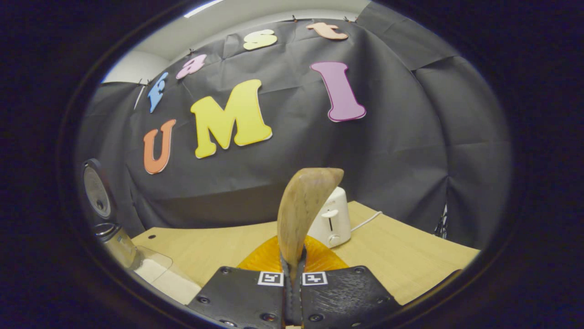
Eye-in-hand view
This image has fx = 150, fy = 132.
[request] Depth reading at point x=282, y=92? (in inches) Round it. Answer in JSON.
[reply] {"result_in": 19}
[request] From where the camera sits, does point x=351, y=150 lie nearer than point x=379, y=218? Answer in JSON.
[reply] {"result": false}
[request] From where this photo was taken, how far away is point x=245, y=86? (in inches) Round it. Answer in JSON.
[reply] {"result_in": 20}
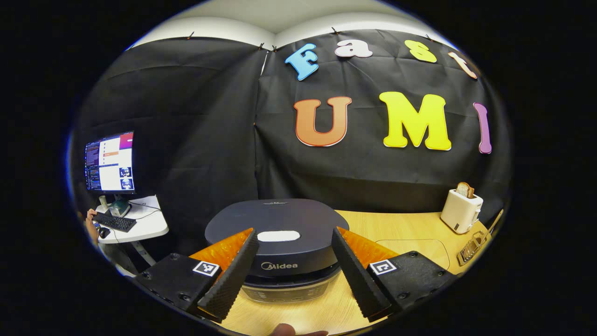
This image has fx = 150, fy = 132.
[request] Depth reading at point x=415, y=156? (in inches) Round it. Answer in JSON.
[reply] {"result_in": 19}
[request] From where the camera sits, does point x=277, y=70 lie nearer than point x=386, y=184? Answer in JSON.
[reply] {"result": false}
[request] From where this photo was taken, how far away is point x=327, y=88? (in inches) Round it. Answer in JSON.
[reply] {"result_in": 27}
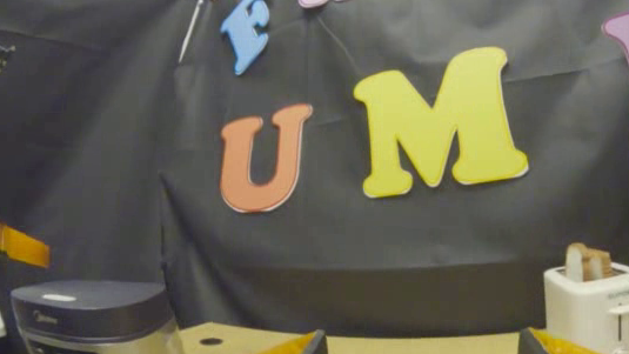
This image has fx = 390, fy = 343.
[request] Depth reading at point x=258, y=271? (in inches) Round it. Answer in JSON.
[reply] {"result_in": 39}
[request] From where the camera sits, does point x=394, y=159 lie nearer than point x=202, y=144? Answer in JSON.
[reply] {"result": true}
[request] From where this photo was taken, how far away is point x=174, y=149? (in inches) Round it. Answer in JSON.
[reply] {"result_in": 48}
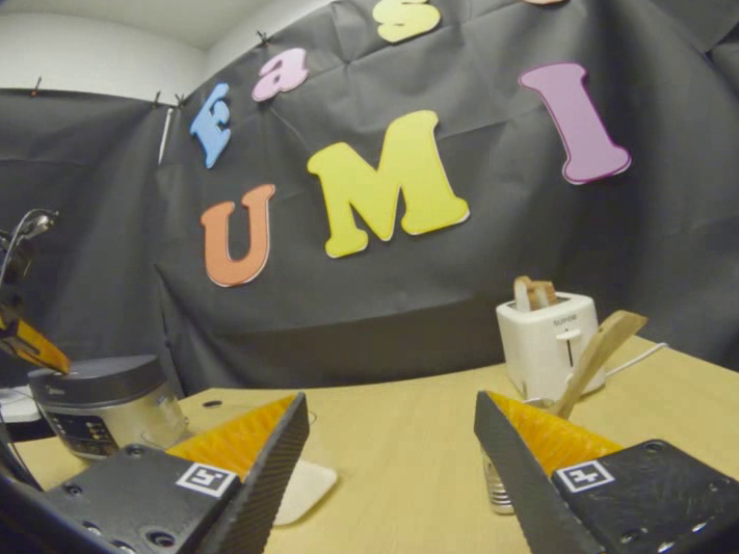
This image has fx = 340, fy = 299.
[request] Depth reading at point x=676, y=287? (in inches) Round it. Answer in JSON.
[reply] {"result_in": 20}
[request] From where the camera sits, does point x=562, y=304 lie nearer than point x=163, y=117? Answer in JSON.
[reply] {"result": true}
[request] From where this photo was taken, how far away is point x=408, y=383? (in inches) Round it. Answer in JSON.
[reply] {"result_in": 29}
